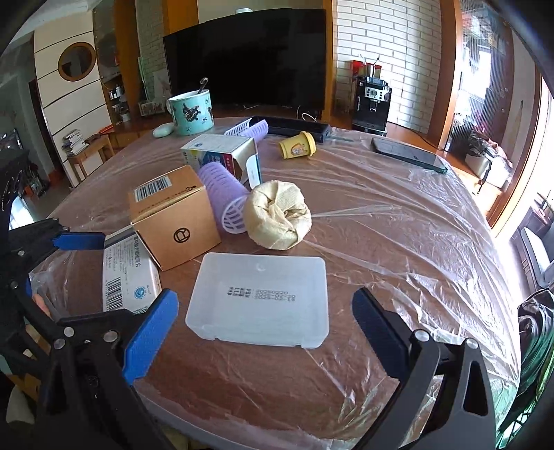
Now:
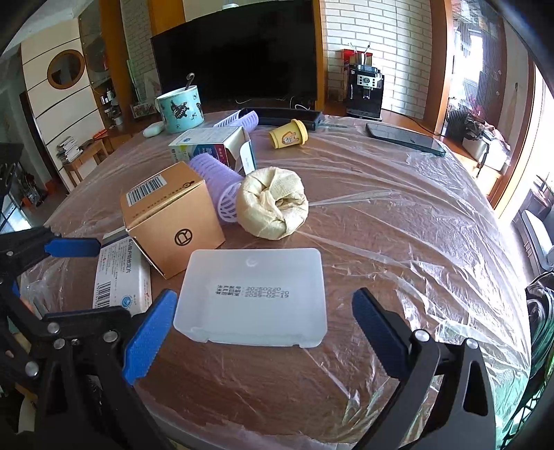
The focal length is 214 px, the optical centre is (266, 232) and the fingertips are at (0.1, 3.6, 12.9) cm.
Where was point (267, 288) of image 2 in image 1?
[275, 291]
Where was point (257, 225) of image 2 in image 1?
[272, 237]
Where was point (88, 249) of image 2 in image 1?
[94, 242]
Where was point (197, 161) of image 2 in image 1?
[207, 169]
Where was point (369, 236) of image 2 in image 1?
[369, 248]
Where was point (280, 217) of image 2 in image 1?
[291, 228]
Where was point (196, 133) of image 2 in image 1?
[208, 139]
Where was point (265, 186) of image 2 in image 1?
[270, 199]
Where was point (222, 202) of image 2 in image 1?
[227, 212]
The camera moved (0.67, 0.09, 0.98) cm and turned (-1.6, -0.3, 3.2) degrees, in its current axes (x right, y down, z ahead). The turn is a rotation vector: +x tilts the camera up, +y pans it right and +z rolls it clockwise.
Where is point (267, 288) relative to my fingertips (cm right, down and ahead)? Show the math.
In image 1: (275, 291)
Lens distortion: too large to triangulate
Estimated depth ~ 10.6 cm
Right of the camera = (x - centre x) * depth / focal length = (267 - 266) * 10.6 / 214 = 0.0 cm
Down from the camera = (y - centre y) * depth / focal length = (288 - 232) * 10.6 / 214 = 2.8 cm
From the fingertips = (right, down, depth) - fingertips = (0.0, 2.8, 10.6) - (0.1, 3.6, 12.9) = (-0.1, -0.8, -2.3) cm
Would the fingertips close on that exact spot? maybe
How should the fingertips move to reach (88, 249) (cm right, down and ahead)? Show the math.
In image 1: (94, 242)
Lens distortion: too large to triangulate
Estimated depth ~ 14.5 cm
Right of the camera ~ -16.5 cm
Down from the camera ~ 1.5 cm
From the fingertips = (right, down, depth) - fingertips = (-16.5, 1.5, 14.5) - (0.1, 3.6, 12.9) = (-16.6, -2.1, 1.6) cm
Would the fingertips close on that exact spot? no
